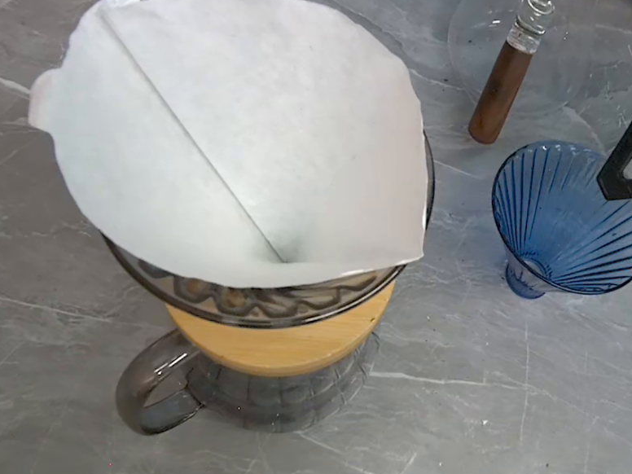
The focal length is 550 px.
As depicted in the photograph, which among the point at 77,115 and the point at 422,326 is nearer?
the point at 77,115

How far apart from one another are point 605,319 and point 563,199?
0.09 metres

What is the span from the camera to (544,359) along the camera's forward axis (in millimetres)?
327

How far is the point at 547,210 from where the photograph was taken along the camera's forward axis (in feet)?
1.09

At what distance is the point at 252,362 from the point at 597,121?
1.159 feet

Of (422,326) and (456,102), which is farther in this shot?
(456,102)

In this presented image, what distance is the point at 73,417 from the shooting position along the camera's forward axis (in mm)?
324

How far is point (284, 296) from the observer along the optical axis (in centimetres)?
16.0

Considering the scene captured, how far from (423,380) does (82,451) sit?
0.601 feet

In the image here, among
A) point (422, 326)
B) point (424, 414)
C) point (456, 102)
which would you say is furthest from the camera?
point (456, 102)

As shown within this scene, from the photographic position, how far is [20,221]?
378 millimetres

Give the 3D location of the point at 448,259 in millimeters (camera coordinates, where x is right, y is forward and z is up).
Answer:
(91, 362, -14)

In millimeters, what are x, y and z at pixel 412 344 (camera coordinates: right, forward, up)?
(61, 335, -63)

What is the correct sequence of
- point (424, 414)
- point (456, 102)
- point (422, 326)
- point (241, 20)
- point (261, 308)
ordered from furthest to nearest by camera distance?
1. point (456, 102)
2. point (422, 326)
3. point (424, 414)
4. point (241, 20)
5. point (261, 308)

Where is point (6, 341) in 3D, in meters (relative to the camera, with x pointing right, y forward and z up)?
(-0.160, 0.344, -0.055)

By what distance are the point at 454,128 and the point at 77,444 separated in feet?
1.00

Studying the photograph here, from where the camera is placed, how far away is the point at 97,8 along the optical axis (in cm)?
19.0

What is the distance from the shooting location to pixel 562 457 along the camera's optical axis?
300mm

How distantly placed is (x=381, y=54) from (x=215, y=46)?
0.05 meters

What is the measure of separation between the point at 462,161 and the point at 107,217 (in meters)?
0.29

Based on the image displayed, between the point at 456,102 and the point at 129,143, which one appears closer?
the point at 129,143

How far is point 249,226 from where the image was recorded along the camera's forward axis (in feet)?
0.78

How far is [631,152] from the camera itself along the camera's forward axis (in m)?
0.27
